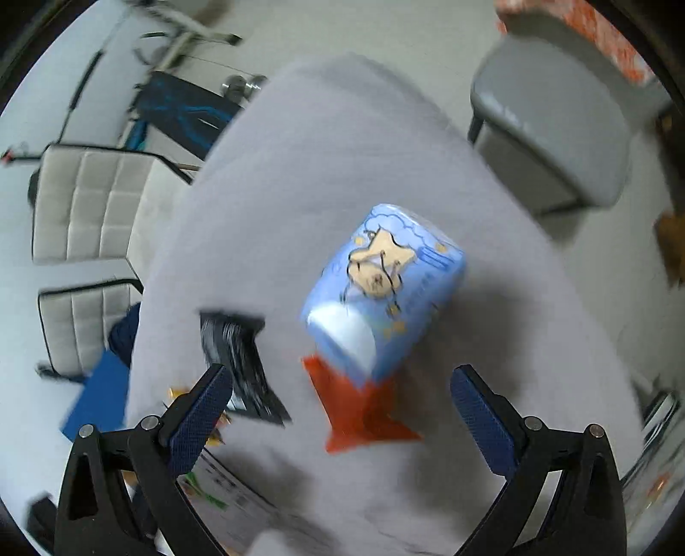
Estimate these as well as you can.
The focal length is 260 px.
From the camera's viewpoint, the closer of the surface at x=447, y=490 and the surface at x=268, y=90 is the surface at x=268, y=90.
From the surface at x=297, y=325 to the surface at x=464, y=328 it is 0.133 meters.
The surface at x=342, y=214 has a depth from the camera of 0.187 meters.
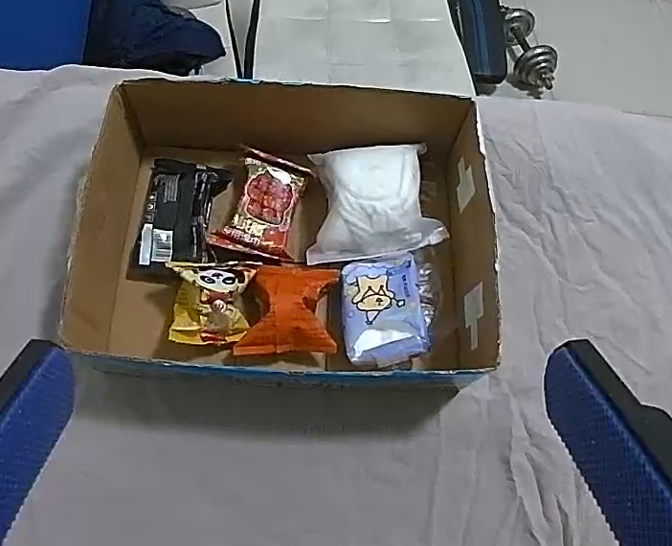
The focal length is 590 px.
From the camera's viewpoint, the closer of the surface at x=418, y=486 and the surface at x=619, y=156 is the surface at x=418, y=486.
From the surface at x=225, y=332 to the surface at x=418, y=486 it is 0.216 meters.
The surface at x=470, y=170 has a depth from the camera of 0.528 meters.
